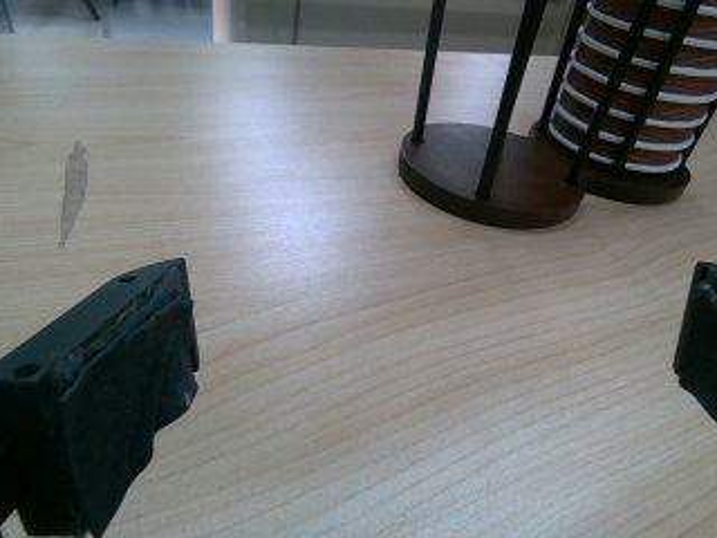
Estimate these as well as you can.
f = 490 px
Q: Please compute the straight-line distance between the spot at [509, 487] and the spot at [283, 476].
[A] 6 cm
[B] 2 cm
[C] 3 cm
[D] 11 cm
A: A
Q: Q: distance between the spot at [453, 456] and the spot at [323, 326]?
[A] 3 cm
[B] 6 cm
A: B
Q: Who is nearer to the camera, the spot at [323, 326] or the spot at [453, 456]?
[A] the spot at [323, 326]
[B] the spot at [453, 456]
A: B
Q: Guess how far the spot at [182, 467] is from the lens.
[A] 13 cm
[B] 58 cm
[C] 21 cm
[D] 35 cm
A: A
